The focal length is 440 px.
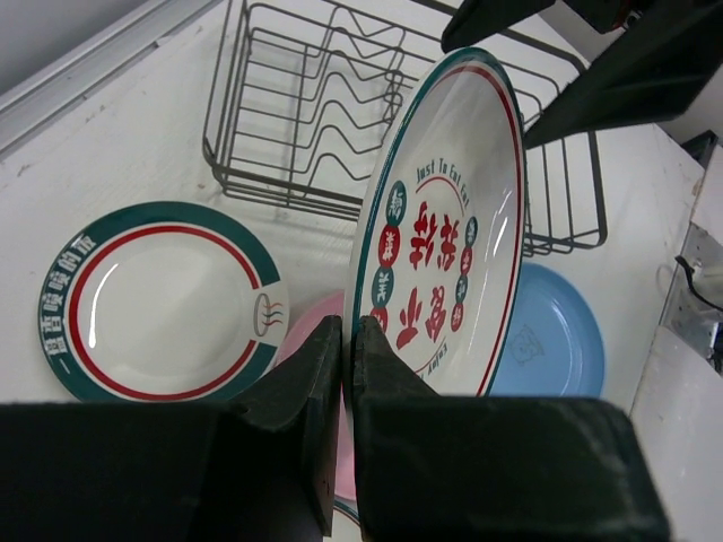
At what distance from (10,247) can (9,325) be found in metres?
0.066

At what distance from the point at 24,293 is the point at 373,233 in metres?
0.352

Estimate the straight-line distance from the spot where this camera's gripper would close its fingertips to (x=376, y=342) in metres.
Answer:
0.035

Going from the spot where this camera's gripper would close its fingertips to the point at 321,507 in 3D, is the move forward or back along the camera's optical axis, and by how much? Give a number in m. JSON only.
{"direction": "back", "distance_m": 0.060}

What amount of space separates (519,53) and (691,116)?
1.164 feet

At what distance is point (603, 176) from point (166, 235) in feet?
1.935

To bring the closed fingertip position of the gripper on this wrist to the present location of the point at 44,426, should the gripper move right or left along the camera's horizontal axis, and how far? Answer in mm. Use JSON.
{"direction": "left", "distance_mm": 18}

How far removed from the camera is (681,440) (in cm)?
54.3

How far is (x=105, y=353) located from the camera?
367mm

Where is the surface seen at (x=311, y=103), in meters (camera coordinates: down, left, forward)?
(-0.195, 0.060, 0.495)

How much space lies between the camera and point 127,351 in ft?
1.223

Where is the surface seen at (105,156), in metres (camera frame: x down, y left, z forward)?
(-0.113, 0.243, 0.410)

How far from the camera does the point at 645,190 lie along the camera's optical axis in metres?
0.664

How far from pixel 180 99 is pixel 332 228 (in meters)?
0.204

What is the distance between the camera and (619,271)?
59.8 cm

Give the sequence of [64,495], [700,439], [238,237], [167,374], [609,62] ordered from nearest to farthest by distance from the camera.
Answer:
[64,495]
[609,62]
[167,374]
[238,237]
[700,439]

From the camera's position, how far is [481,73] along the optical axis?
0.191m

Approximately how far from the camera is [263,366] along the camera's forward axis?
1.293 feet

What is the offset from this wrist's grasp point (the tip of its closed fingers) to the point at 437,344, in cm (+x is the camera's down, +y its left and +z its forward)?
(2.0, -4.5, 8.5)

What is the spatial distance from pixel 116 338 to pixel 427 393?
0.366m

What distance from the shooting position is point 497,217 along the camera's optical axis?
0.842 feet

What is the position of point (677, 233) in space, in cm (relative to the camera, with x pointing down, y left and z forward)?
(-6.7, -47.6, 66.4)

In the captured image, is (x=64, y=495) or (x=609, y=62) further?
(x=609, y=62)

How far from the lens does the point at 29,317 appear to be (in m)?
0.355

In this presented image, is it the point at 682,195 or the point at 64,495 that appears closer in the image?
the point at 64,495

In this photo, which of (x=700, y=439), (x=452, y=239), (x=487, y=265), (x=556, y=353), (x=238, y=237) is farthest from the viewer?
(x=700, y=439)

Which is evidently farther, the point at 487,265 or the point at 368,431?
the point at 487,265
